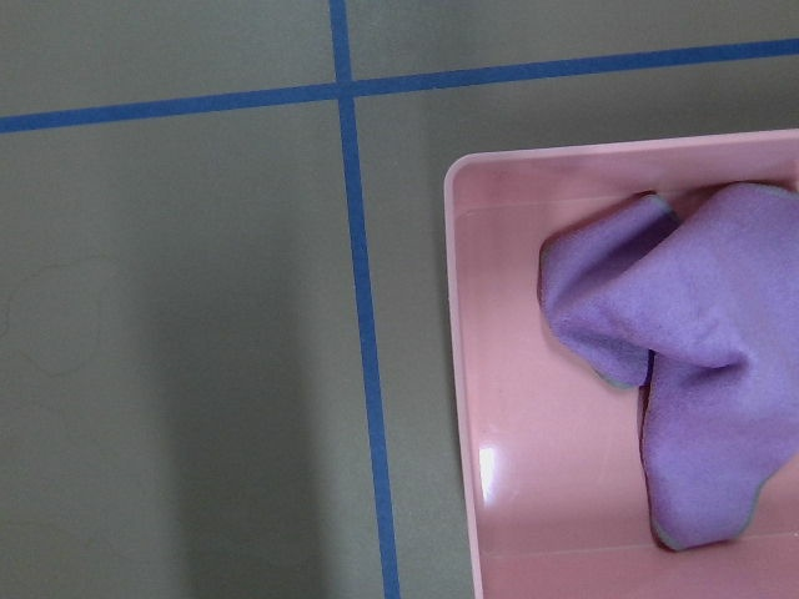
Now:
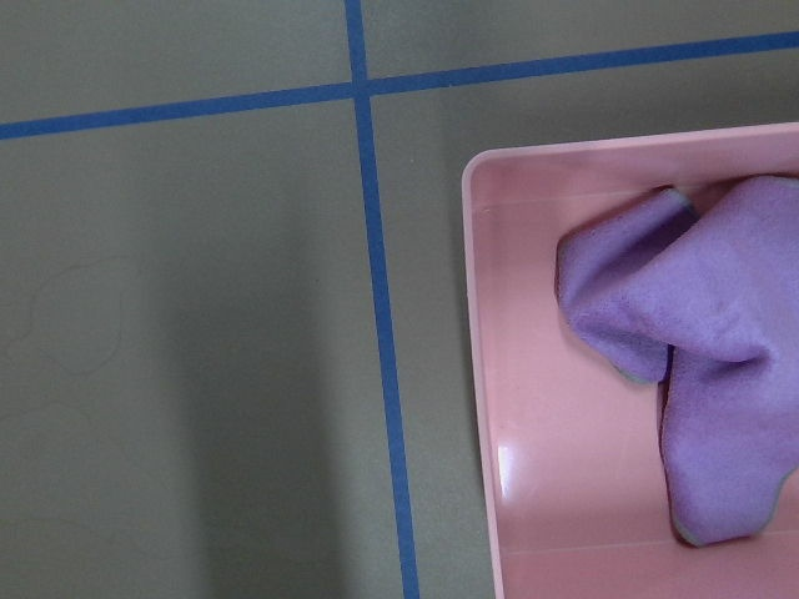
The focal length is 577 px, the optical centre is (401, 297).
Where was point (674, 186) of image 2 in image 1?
[656, 192]
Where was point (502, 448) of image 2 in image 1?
[483, 452]
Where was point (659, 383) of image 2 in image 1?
[640, 388]
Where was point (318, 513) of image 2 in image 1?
[299, 517]
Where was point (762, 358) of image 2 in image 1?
[740, 364]
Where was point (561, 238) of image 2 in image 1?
[543, 243]
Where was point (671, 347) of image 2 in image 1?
[651, 352]
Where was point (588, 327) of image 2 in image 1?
[570, 332]
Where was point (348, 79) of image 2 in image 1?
[332, 79]
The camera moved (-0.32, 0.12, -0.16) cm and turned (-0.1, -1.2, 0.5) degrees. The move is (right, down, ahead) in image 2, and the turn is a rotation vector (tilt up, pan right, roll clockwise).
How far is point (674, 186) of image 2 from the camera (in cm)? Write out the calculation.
In image 1: (656, 192)
Lens distortion: small
Corrected for the turn = (656, 192) rotated by (0.1, 1.2, -0.5) degrees = (670, 188)
Shift in x = 670 - 674 = -4 px, too small to triangulate
Depth by eye ≈ 35.6 cm
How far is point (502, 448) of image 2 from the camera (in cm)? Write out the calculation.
In image 1: (483, 452)
Lens distortion: small
Corrected for the turn = (483, 452) rotated by (0.1, 1.2, -0.5) degrees = (497, 451)
Shift in x = 497 - 502 = -5 px, too small to triangulate
Depth by eye ≈ 36.2 cm
